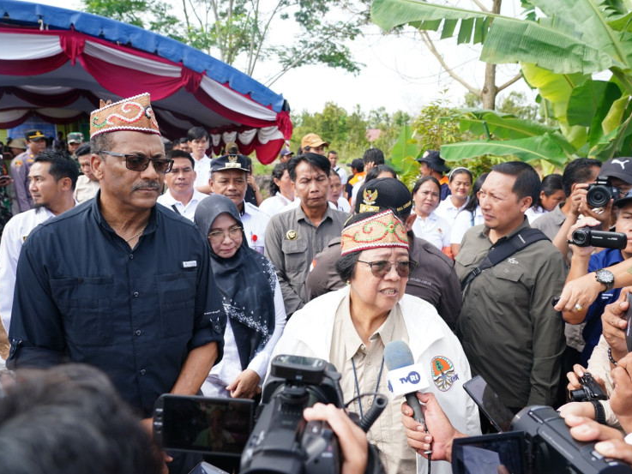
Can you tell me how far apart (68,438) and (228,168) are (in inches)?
147

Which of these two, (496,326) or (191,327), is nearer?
(191,327)

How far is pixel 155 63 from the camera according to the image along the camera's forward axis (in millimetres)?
7317

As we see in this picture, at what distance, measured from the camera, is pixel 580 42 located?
201 inches

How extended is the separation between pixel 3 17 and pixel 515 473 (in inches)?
300

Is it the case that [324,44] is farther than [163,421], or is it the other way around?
[324,44]

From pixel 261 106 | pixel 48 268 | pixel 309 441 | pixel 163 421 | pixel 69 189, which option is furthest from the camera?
pixel 261 106

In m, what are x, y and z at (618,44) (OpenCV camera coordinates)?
(3.30, -2.11, 5.35)

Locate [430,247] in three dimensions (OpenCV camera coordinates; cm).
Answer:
(71, 6, 306)

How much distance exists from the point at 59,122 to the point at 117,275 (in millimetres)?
11157

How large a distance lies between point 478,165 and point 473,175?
0.25m

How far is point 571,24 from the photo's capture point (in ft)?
17.5

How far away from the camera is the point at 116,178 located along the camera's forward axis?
2.00 meters

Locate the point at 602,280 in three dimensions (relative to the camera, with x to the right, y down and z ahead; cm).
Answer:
(137, 21, 234)

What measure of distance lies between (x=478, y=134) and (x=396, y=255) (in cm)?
676

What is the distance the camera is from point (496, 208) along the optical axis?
3091 millimetres

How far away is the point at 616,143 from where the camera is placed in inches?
215

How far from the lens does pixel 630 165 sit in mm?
3361

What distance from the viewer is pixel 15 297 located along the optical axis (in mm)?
1958

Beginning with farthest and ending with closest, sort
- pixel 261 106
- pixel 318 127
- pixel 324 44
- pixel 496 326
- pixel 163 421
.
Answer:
pixel 318 127 → pixel 324 44 → pixel 261 106 → pixel 496 326 → pixel 163 421

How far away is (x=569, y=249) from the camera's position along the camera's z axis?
3.47 meters

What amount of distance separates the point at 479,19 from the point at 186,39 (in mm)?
14804
